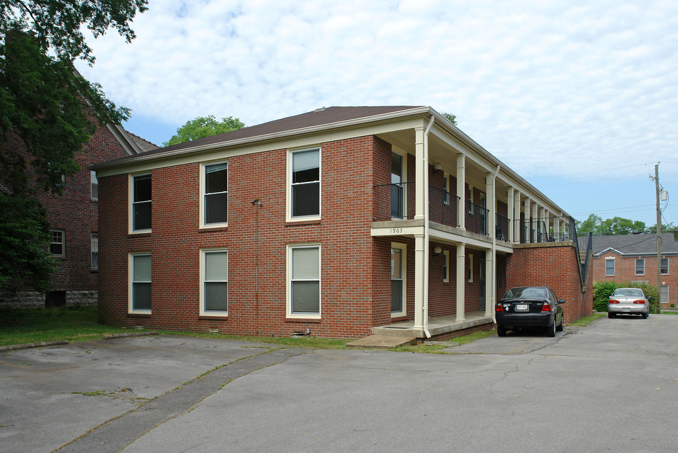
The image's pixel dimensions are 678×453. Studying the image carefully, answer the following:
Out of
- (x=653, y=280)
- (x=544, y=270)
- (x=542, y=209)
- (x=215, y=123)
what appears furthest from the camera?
(x=653, y=280)

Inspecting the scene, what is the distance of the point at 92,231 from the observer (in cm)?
2470

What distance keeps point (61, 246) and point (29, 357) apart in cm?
1388

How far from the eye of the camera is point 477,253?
23094mm

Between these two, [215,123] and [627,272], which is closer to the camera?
[215,123]

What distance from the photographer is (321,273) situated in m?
14.8

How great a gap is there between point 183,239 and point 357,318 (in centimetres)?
672

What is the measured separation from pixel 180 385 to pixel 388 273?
24.6ft

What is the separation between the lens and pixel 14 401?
23.8ft

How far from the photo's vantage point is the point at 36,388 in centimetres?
802

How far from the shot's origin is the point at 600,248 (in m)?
56.8

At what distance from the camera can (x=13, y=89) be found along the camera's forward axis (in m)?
15.1

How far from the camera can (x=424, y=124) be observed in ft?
45.1

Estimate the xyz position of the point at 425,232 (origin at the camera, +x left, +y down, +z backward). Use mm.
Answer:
(-2128, 148, -13562)

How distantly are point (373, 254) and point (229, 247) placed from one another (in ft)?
15.9

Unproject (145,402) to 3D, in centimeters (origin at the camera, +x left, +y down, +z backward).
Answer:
(259, 235, -733)

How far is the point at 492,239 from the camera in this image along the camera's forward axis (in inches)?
741

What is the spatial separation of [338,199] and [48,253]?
29.1 ft

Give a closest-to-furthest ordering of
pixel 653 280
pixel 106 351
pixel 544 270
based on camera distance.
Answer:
pixel 106 351
pixel 544 270
pixel 653 280

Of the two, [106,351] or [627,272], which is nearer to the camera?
[106,351]

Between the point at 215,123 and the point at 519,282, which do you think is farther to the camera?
the point at 215,123

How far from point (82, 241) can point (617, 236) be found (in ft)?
176

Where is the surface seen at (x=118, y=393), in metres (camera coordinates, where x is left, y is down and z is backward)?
(3.13, 2.36, -7.77)
